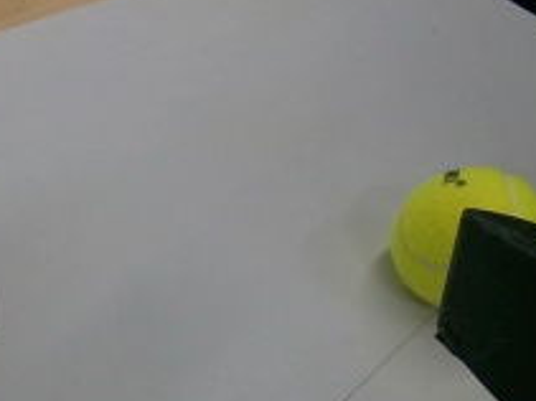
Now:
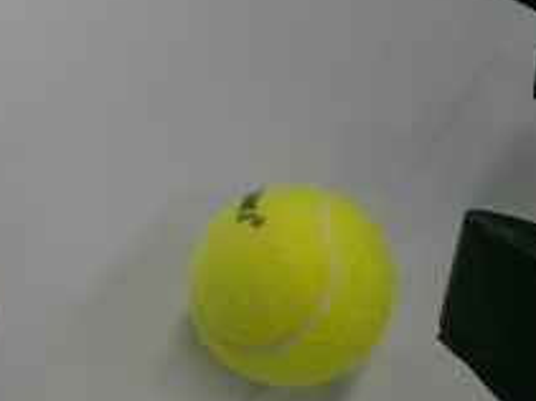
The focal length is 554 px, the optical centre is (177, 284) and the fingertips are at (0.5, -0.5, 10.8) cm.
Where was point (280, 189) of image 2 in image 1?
[475, 167]
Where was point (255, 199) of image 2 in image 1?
[456, 171]
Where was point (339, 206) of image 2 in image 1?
[519, 183]
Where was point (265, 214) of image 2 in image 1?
[467, 179]
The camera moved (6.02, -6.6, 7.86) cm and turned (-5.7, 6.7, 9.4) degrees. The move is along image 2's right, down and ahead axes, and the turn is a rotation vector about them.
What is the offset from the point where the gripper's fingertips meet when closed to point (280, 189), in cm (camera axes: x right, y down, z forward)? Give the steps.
Same point in image 1: (475, 167)
Lens distortion: small
With the camera's turn undone = (475, 167) rotated by (5.7, -6.7, -9.4) degrees = (377, 74)
Disparity in y = 74 − 189 = -115 px
Pixels from centre = 74 − 284 = -210 px
Depth = (focal length × move down − pixels from centre × move ahead) ÷ disparity = (554 × (-6.6) − (-210) × 7.86) ÷ (-115) = (-3656.4 − (-1650.6)) ÷ (-115) = -2005.8 ÷ (-115) = 17.4 cm
Right of the camera = (x − centre x) × depth ÷ focal length = (280 − 177) × 17.4 ÷ 554 = 3.2 cm
Down from the camera = (y − centre y) × depth ÷ focal length = (189 − 284) × 17.4 ÷ 554 = -3.0 cm
Offset = (right, down, depth) − fingertips = (3.2, -3.0, 17.4) − (0.5, -0.5, 10.8) = (2.7, -2.5, 6.6) cm
Between the fingers? no
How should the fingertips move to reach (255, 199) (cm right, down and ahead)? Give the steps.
Same point in image 1: (456, 171)
Lens distortion: small
With the camera's turn undone = (456, 171) rotated by (5.7, -6.7, -9.4) degrees = (360, 81)
Disparity in y = 81 − 199 = -118 px
Pixels from centre = 81 − 284 = -203 px
Depth = (focal length × move down − pixels from centre × move ahead) ÷ disparity = (554 × (-6.6) − (-203) × 7.86) ÷ (-118) = (-3656.4 − (-1595.58)) ÷ (-118) = -2060.82 ÷ (-118) = 17.5 cm
Right of the camera = (x − centre x) × depth ÷ focal length = (255 − 177) × 17.5 ÷ 554 = 2.5 cm
Down from the camera = (y − centre y) × depth ÷ focal length = (199 − 284) × 17.5 ÷ 554 = -2.7 cm
Offset = (right, down, depth) − fingertips = (2.5, -2.7, 17.5) − (0.5, -0.5, 10.8) = (2.0, -2.2, 6.7) cm
Between the fingers? no
